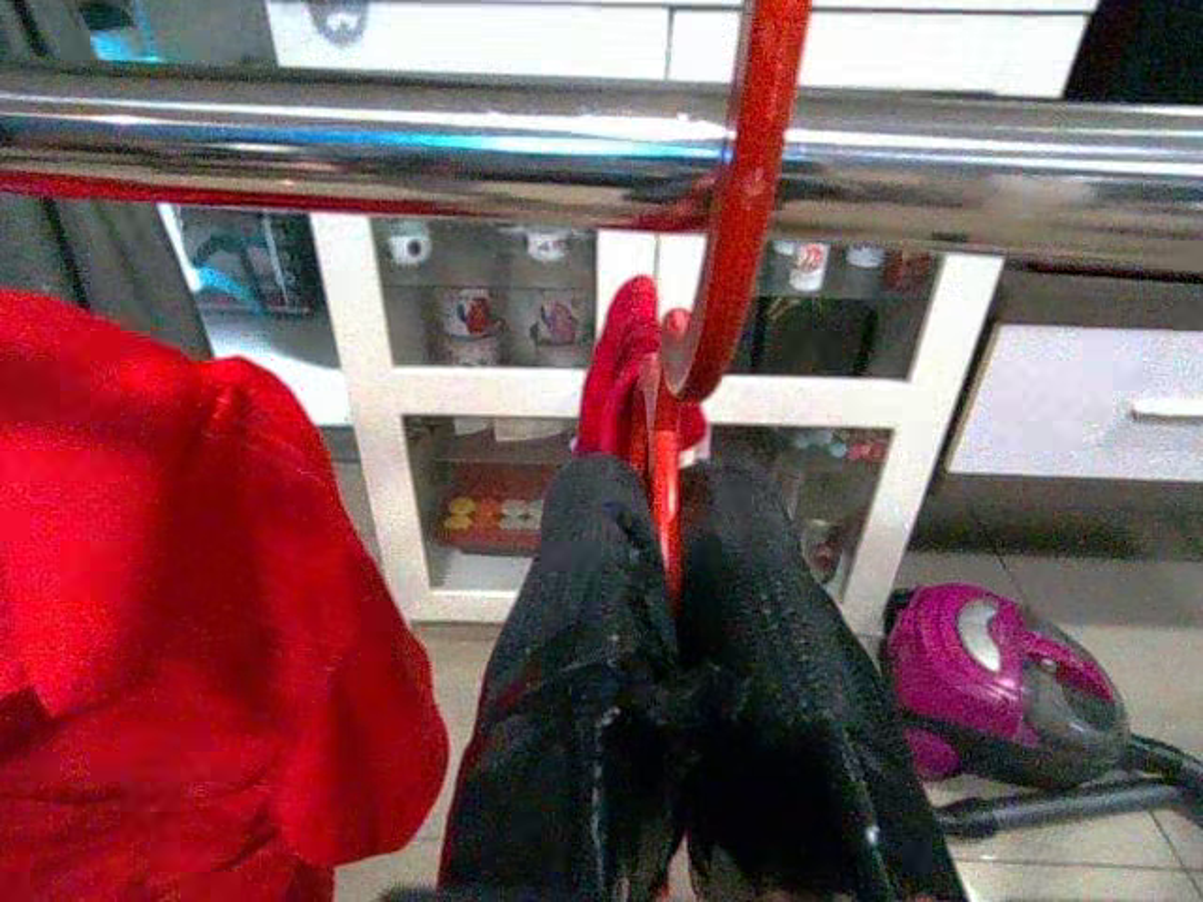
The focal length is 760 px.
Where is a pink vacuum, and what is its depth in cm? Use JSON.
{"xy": [997, 677], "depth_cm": 84.5}
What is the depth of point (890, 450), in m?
0.853
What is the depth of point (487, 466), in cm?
108.0
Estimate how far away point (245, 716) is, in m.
0.364
